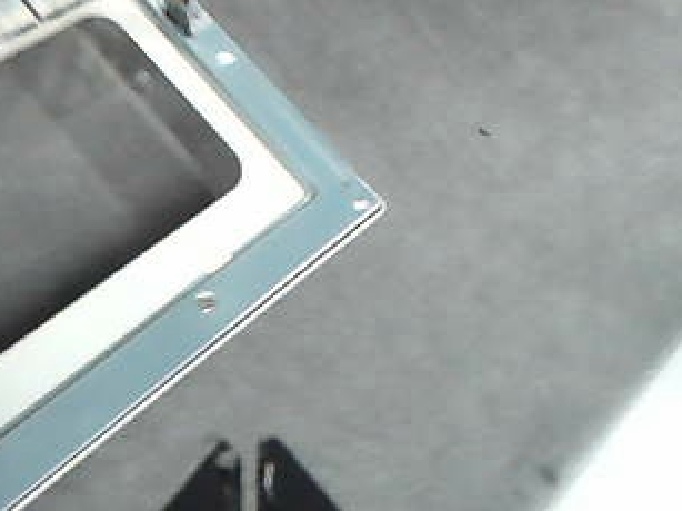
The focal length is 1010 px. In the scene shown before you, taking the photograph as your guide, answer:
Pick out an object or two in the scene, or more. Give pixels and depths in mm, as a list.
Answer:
- grey table (523,141): 493 mm

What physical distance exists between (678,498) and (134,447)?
23.1cm

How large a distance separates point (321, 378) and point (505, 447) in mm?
81

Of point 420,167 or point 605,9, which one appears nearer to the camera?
point 420,167

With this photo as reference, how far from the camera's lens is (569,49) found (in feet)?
1.758

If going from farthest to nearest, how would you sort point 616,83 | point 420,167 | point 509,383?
point 616,83, point 420,167, point 509,383

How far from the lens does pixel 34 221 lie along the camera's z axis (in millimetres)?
367

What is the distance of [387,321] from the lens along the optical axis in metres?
0.416

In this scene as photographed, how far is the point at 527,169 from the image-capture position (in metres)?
0.486

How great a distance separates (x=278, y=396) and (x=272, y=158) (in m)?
0.090

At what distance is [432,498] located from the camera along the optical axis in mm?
390

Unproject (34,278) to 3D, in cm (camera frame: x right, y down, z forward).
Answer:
(-11.1, 0.9, 35.7)

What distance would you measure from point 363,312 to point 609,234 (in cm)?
14.4

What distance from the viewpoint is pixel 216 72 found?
38.3cm

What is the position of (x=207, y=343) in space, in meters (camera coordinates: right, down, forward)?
(-0.044, 0.029, 0.329)

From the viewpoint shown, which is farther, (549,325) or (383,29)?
(383,29)

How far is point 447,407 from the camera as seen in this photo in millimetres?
410

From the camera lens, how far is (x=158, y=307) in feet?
1.080
